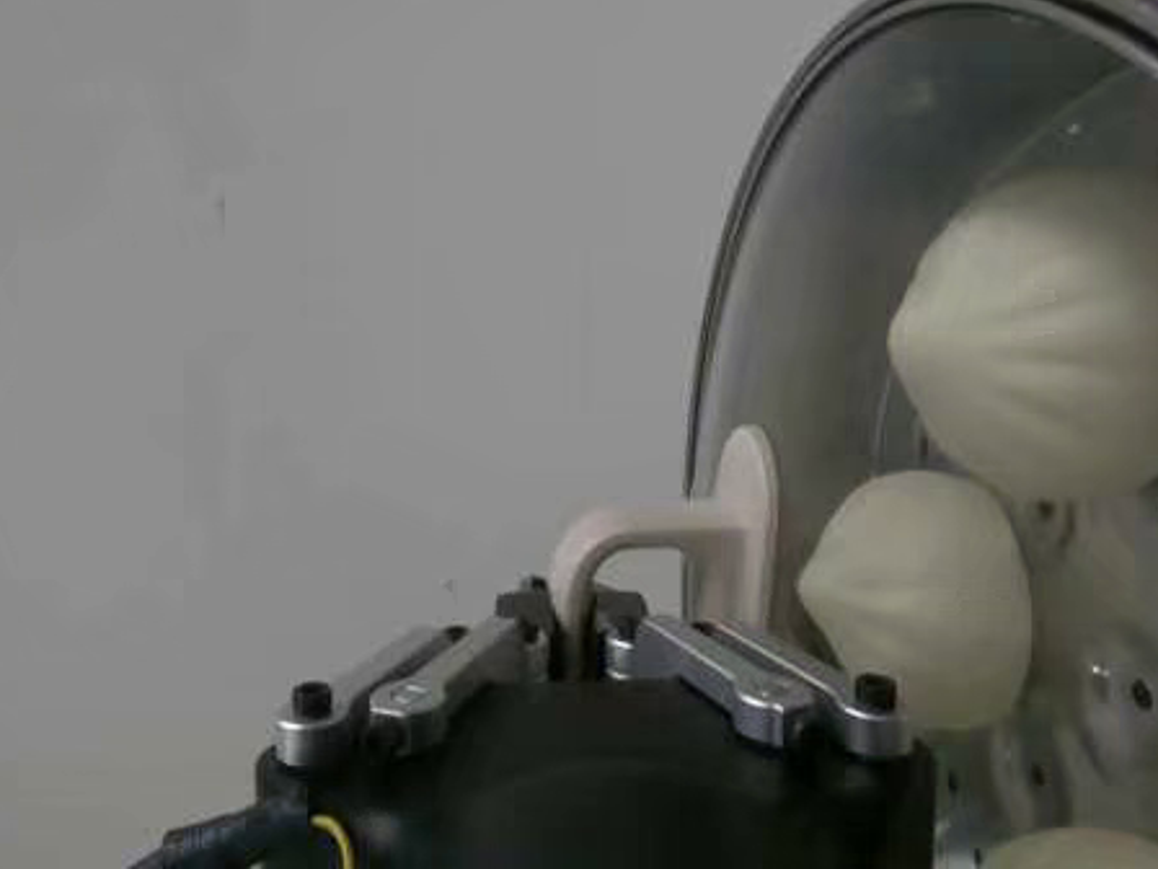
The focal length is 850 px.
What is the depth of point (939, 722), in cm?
23.9
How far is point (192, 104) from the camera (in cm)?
48.7
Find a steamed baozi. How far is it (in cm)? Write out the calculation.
Pixel: (1068, 311)
Edges: (1062, 171), (1062, 497)
Span in the image = 497 - 171 = 326 px
Physical span: about 7.0 cm
Distance from the camera = focal length * physical span / span in the image = 850 * 7.0 / 326 = 18.3 cm
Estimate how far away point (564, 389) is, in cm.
50.9
